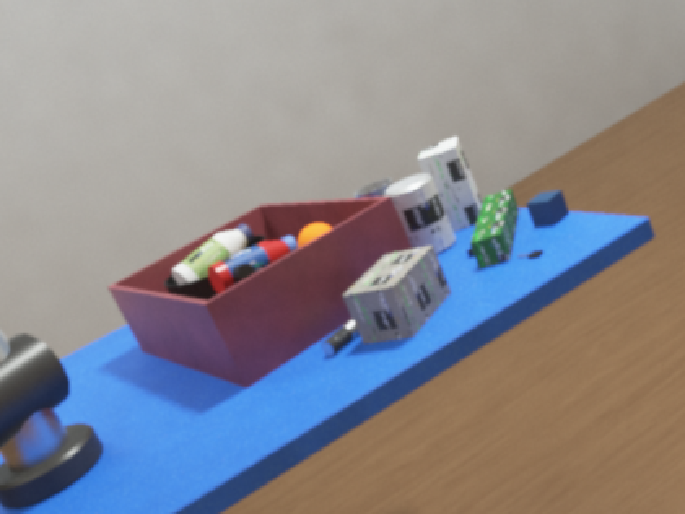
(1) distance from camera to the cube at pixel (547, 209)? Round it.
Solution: The range from the camera to the cube at pixel (547, 209) is 117 cm.
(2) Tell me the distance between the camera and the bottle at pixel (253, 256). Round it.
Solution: The image puts the bottle at pixel (253, 256) at a depth of 120 cm.
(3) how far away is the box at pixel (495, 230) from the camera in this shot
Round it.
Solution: From where the picture was taken, the box at pixel (495, 230) is about 113 cm away.
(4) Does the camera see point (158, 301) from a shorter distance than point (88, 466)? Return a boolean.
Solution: false
